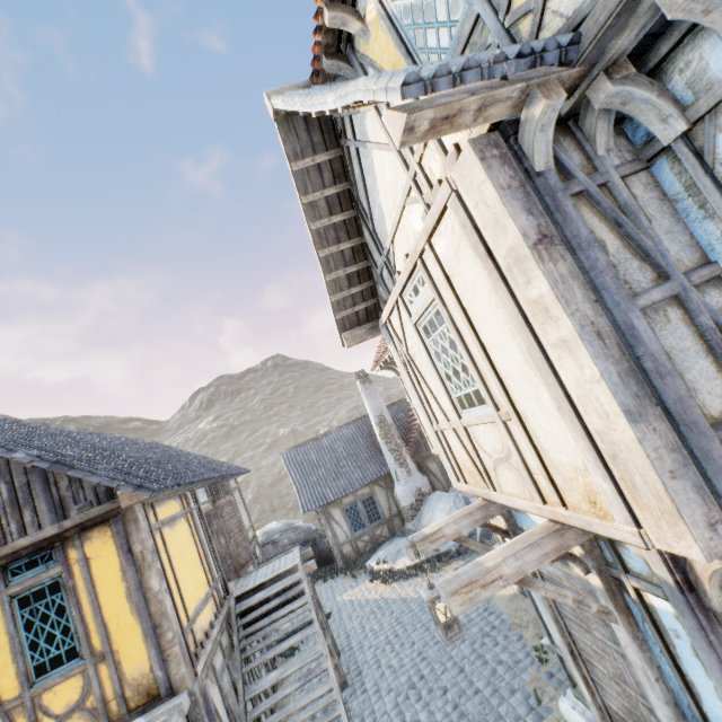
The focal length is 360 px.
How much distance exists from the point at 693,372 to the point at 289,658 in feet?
44.1

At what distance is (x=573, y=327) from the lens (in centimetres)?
230

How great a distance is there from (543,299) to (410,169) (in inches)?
85.9

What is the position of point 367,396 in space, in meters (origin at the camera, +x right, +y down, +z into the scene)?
(0.30, 1.74, 17.67)

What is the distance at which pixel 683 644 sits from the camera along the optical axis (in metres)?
2.74

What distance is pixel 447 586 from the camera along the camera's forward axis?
10.1 feet

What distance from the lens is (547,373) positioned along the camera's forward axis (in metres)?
2.64

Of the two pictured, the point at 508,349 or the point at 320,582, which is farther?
the point at 320,582

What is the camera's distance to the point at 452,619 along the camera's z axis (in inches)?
164

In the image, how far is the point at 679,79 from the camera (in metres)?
2.30

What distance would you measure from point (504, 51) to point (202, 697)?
335 inches

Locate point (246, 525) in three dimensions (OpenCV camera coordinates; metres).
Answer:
(-4.76, 6.82, 15.00)

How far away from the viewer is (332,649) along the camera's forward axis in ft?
29.1

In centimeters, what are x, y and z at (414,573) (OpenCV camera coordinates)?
(188, 748, 1270)

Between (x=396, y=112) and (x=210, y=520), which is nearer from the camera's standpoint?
(x=396, y=112)

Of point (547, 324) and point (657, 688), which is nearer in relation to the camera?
point (547, 324)

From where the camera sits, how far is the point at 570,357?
242 cm

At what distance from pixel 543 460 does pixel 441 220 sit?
232 centimetres

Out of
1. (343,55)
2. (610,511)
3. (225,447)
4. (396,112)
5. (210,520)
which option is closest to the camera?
(396,112)

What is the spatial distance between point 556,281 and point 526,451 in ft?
5.76

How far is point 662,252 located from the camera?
7.89ft

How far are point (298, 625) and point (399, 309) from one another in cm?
726

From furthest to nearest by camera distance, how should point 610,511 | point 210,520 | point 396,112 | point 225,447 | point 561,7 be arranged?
point 225,447 > point 210,520 > point 610,511 > point 561,7 > point 396,112
